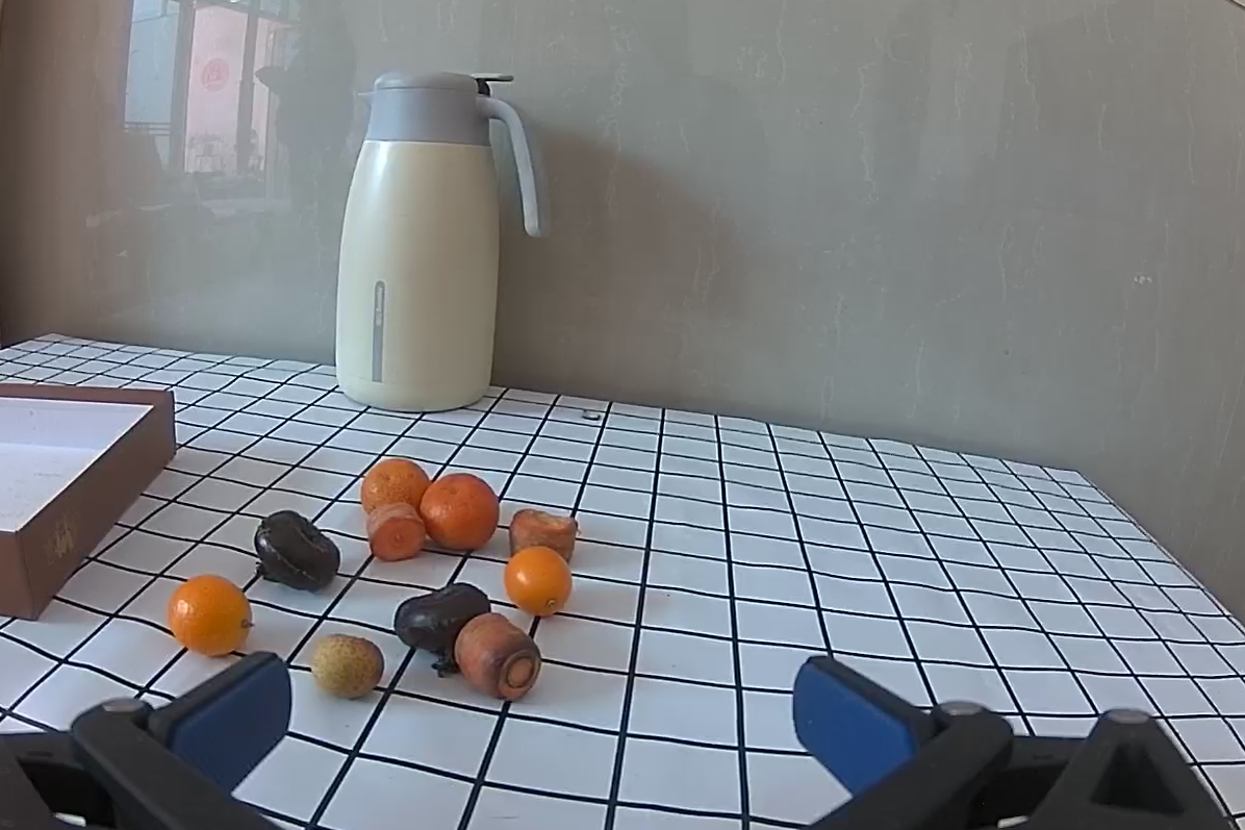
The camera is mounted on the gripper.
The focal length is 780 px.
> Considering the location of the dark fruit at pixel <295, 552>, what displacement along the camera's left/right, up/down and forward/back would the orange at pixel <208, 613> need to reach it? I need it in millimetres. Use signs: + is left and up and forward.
(-22, 21, 54)
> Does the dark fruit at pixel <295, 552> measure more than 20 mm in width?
yes
